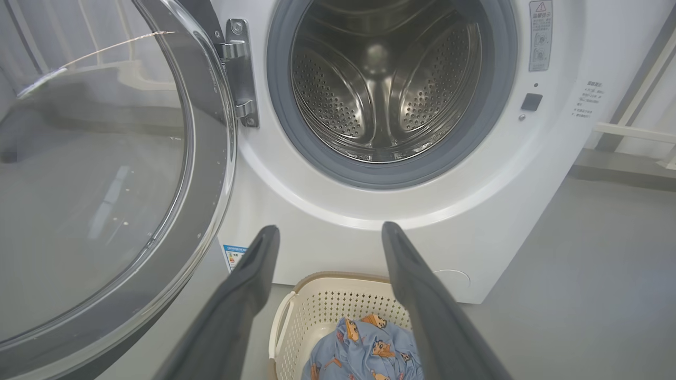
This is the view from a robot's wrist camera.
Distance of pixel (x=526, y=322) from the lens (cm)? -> 55.8 cm, roughly.
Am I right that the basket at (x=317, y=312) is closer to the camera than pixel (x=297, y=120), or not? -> no
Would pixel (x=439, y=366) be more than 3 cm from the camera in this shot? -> yes
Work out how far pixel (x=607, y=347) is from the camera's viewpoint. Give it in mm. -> About 516 mm from the camera.
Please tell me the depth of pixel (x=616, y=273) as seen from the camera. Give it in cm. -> Depth: 69.0 cm.
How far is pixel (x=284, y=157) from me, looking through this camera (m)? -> About 0.422 m.
